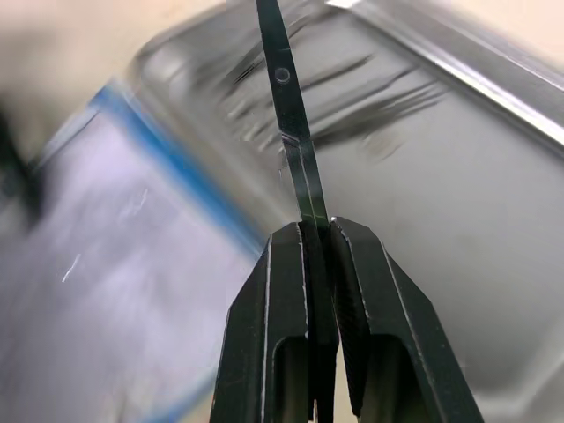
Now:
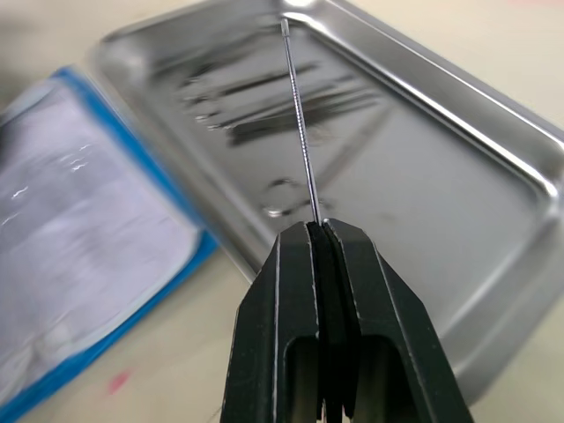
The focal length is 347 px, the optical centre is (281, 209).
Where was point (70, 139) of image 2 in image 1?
[118, 174]
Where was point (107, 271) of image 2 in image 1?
[179, 325]
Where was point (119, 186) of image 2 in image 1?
[177, 226]
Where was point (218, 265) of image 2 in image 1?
hidden
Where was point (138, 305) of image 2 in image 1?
[217, 361]
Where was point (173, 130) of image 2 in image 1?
[221, 152]
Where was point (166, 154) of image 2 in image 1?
[219, 183]
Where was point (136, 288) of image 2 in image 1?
[212, 343]
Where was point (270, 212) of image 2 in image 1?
hidden
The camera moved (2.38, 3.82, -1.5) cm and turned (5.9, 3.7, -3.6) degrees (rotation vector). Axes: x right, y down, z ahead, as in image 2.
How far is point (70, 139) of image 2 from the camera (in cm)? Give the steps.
Same point in image 1: (118, 174)
Lens distortion: small
Corrected for the turn = (118, 174) rotated by (-5.9, -3.7, 3.6) degrees = (92, 198)
Disparity in y = 198 - 139 = 59 px
Pixels from centre = 198 - 209 = -11 px
Depth = (focal length * move down - pixels from centre * move ahead) / disparity = (347 * 3.82 - (-11) * (-1.5)) / 59 = (1325.54 - 16.5) / 59 = 1309.04 / 59 = 22.2 cm
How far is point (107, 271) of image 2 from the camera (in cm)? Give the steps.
Same point in image 1: (179, 325)
Lens distortion: small
Corrected for the turn = (179, 325) rotated by (-5.9, -3.7, 3.6) degrees = (141, 362)
Disparity in y = 362 - 271 = 91 px
Pixels from centre = 362 - 209 = 153 px
Depth = (focal length * move down - pixels from centre * move ahead) / disparity = (347 * 3.82 - 153 * (-1.5)) / 91 = (1325.54 - (-229.5)) / 91 = 1555.04 / 91 = 17.1 cm
